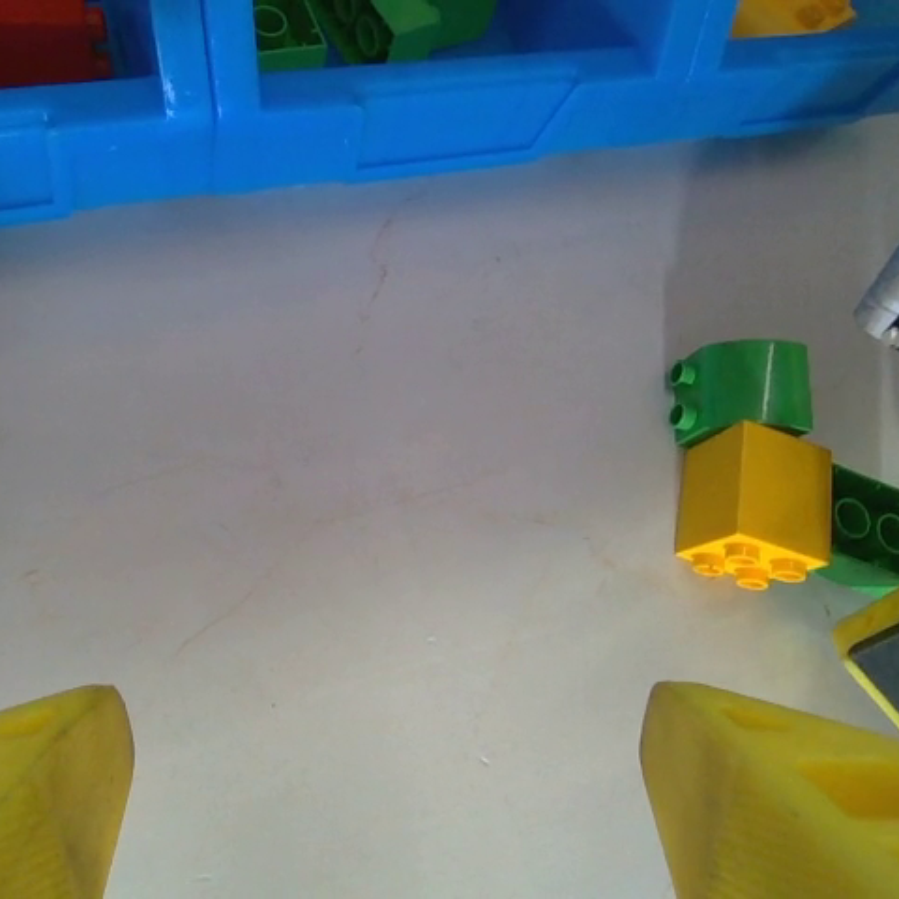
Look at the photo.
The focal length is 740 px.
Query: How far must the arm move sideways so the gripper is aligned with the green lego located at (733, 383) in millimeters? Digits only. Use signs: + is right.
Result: +115
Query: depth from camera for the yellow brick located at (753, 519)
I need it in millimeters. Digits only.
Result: 214
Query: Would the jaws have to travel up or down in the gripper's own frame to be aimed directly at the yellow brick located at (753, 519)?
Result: down
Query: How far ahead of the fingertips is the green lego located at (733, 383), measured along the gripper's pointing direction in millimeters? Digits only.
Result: 156
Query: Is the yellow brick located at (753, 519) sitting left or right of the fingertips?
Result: right
